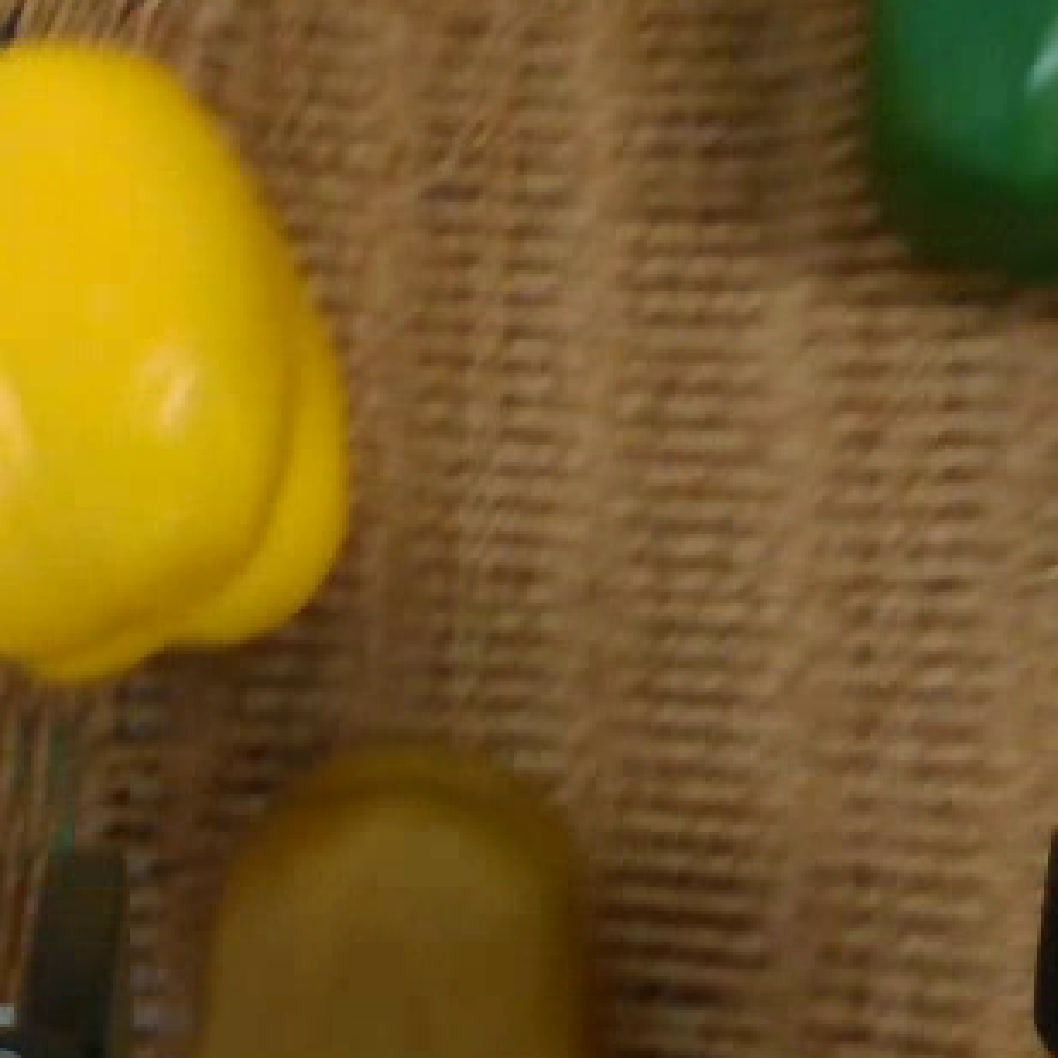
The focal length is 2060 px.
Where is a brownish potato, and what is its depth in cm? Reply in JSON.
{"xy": [402, 960], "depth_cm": 23.6}
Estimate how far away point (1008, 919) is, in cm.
26.6
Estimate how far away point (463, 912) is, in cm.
23.7
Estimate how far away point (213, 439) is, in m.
0.245
